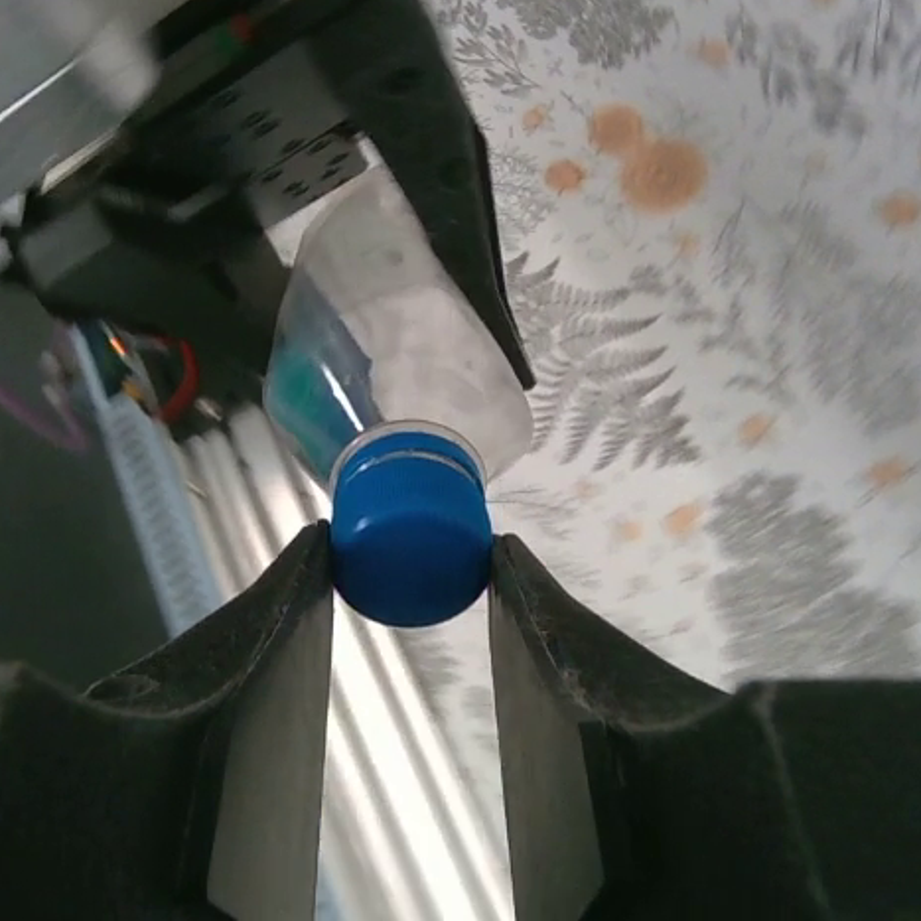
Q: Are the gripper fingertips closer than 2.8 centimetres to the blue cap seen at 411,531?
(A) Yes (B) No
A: (A) Yes
